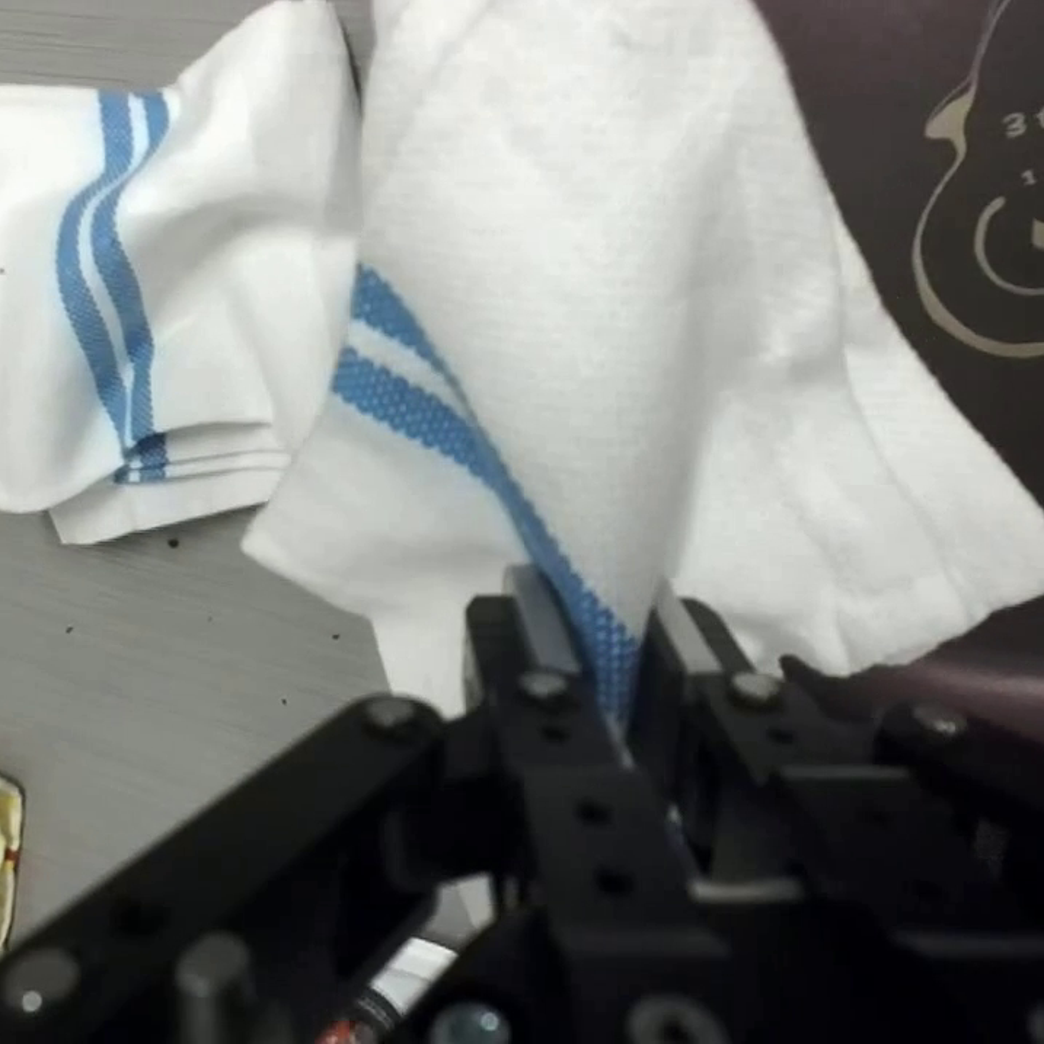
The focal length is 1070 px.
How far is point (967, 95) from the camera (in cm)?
26.9
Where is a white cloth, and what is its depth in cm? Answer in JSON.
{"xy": [141, 216], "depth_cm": 34.0}
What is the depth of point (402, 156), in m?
0.155
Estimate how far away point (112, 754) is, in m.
0.460
